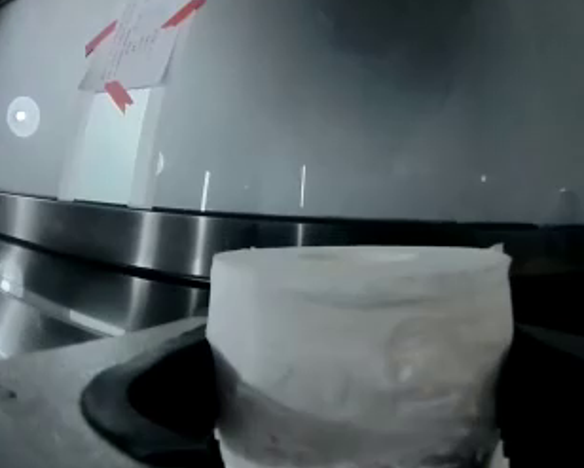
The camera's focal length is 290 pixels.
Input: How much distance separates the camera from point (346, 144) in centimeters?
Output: About 40.0cm.
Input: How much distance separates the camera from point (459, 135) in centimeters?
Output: About 36.2cm.
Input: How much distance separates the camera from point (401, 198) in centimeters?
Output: About 38.5cm.
